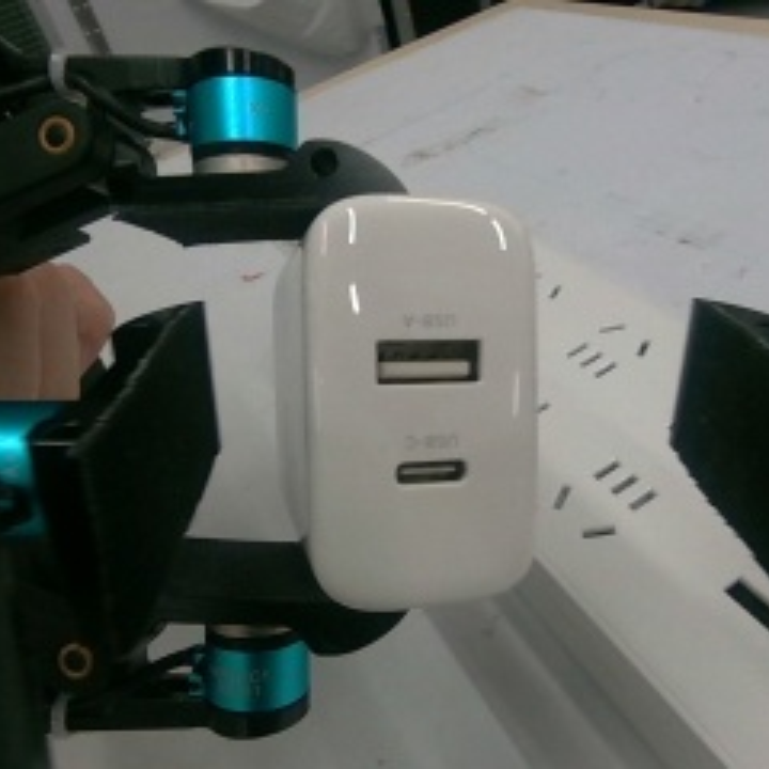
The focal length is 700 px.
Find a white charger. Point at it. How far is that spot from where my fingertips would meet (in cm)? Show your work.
Where the fingertips would meet: at (445, 424), depth ≈ 11.2 cm
White charger: at (402, 302), depth ≈ 6.8 cm
Ahead = object depth - fingertip depth = 6.8 - 11.2 = -4.4 cm
Right of the fingertips ≈ -0.8 cm
Down from the fingertips ≈ -1.4 cm
Distance = √(ahead² + right² + down²) = √((-4.4)² + (-0.8)² + (-1.4)²) = 4.7 cm
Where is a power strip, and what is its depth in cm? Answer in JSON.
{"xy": [748, 693], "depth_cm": 13.2}
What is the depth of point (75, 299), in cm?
16.6
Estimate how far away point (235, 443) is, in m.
0.27
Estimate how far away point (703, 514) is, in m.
0.16
